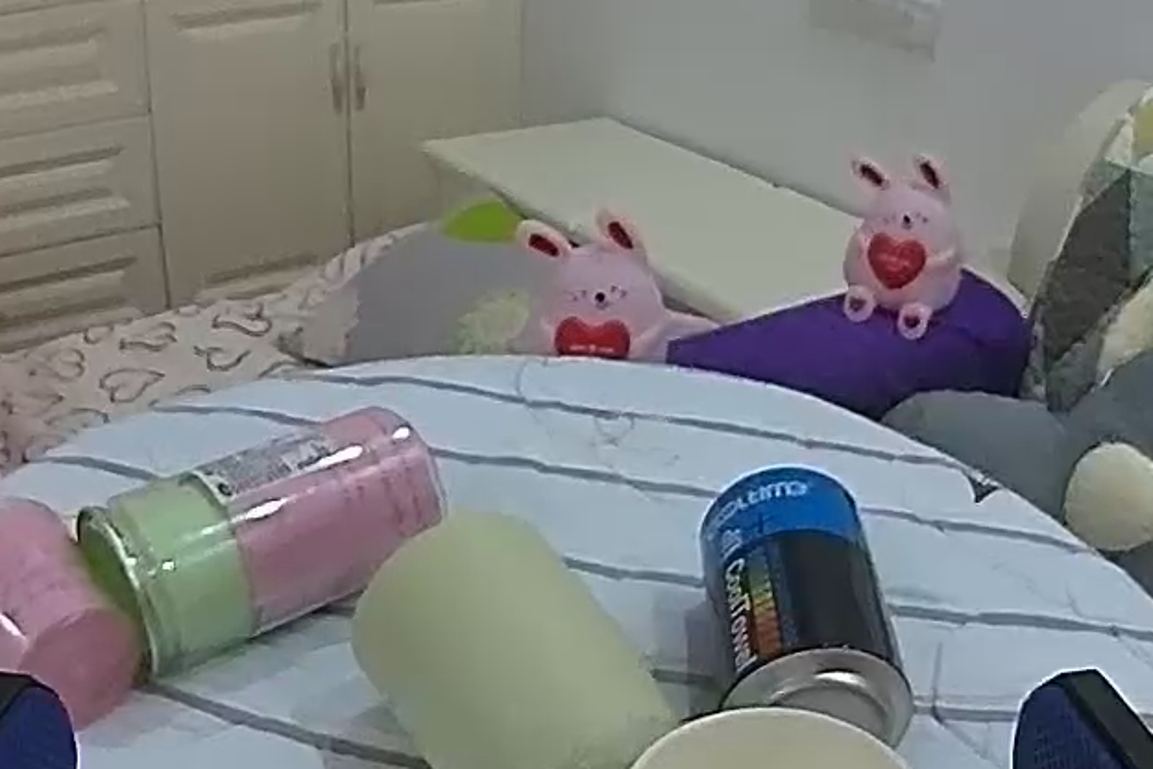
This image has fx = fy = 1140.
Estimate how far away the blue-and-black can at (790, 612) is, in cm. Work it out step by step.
Physical span ~ 5.5 cm
Edge pixels: (719, 623), (883, 598)
Span in the image = sqrt((883 - 719)**2 + (623 - 598)**2) = 166 px
Distance = focal length * physical span / span in the image = 1140 * 5.5 / 166 = 37.8 cm
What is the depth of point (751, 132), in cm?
176.8
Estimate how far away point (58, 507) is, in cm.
48.5
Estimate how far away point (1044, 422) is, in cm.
92.7
